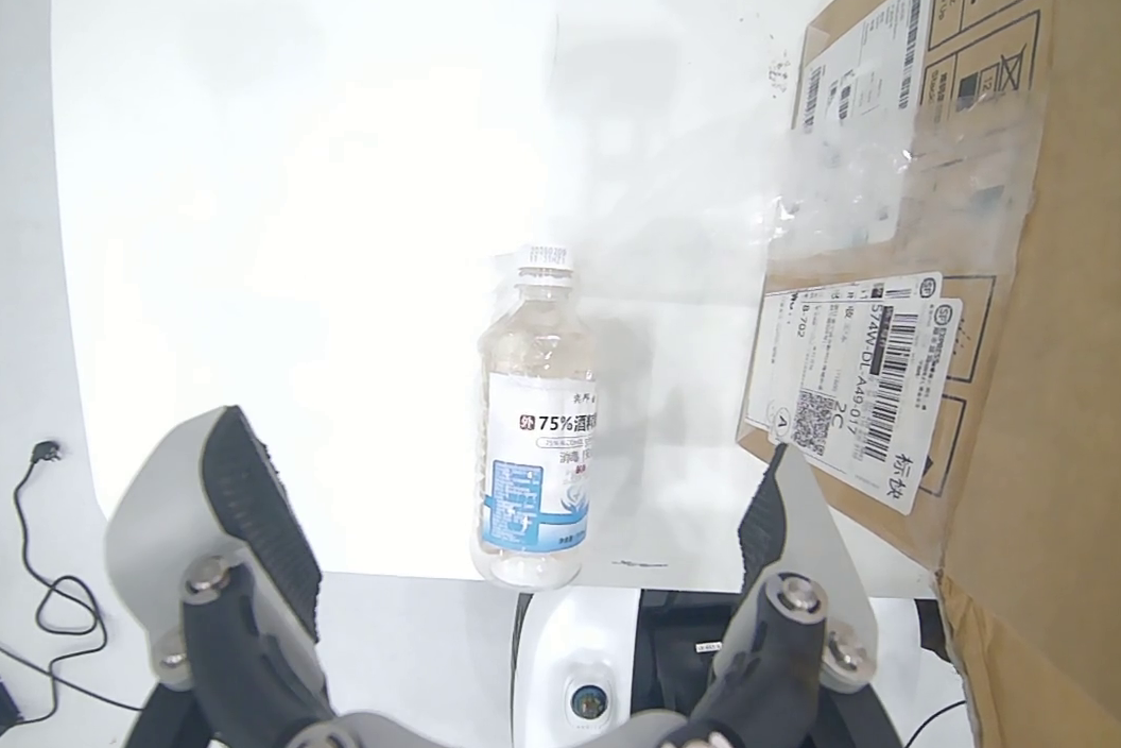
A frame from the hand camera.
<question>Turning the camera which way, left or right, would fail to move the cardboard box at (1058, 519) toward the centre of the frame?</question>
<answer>left</answer>
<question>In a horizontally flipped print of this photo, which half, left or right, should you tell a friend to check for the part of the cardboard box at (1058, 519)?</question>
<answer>left</answer>
